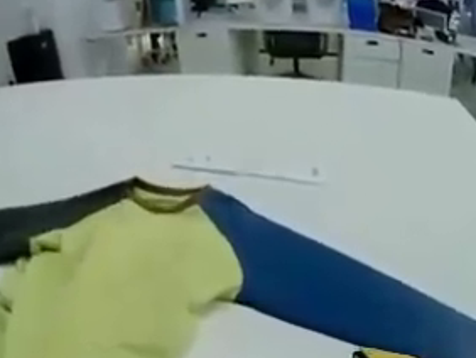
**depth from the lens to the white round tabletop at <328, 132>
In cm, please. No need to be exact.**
77

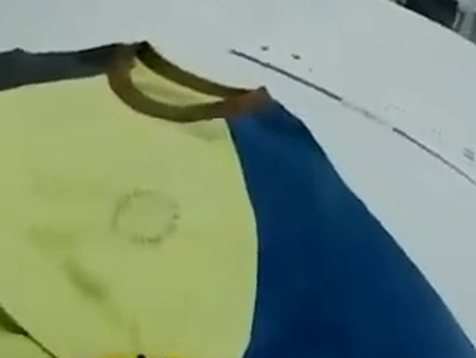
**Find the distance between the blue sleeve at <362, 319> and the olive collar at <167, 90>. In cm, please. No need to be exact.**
21

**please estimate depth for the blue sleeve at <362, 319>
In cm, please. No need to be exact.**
15

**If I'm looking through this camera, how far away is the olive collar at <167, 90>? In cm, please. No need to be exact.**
27

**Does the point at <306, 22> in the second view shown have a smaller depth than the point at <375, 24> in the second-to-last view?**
yep

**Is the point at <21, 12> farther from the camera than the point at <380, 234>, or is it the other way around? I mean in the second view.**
point at <21, 12>

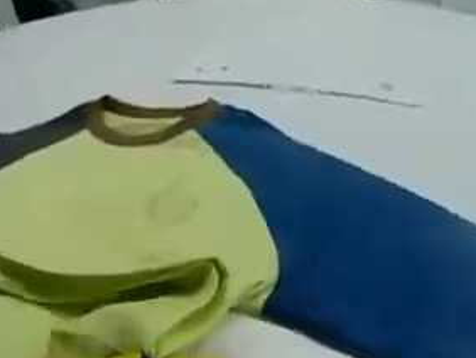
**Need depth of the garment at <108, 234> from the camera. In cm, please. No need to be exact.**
22

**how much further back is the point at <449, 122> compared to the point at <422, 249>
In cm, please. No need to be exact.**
12

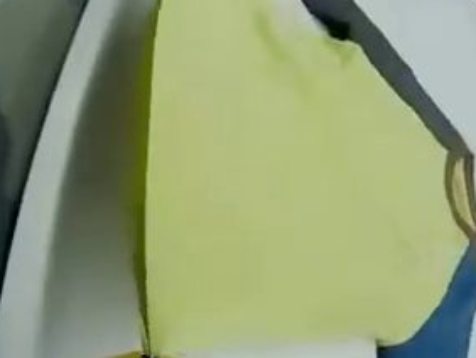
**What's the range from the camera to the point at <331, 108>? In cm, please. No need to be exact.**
34

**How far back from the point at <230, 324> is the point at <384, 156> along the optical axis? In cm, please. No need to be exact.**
12

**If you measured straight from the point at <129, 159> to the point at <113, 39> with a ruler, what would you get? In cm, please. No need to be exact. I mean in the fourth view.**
13

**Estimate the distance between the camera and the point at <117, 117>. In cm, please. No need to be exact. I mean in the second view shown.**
24

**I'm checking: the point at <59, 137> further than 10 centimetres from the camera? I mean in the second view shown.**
yep

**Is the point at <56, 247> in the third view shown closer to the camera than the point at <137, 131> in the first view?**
yep

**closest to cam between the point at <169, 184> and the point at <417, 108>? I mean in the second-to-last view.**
point at <169, 184>

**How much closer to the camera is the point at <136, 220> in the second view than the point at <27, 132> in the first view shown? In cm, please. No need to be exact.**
67

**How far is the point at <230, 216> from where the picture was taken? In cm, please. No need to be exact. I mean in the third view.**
23

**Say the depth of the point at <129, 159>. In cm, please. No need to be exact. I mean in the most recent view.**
25

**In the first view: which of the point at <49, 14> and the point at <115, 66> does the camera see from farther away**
point at <115, 66>

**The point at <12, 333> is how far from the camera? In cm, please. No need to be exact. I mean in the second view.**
11

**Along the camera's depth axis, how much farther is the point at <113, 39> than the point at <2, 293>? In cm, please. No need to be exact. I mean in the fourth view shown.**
12

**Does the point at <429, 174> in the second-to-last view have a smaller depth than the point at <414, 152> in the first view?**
yep

